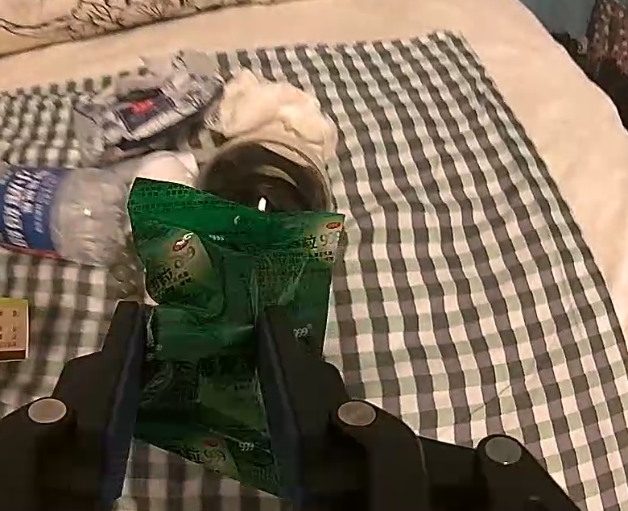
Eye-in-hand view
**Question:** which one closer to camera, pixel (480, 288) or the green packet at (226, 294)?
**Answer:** The green packet at (226, 294)

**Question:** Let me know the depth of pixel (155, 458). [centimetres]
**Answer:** 23.4 cm

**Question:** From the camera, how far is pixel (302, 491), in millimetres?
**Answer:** 70 mm

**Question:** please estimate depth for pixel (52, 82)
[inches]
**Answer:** 16.8 in

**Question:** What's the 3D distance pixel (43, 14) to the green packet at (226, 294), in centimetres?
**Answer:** 46.5 cm

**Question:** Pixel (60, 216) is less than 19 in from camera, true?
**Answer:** Yes

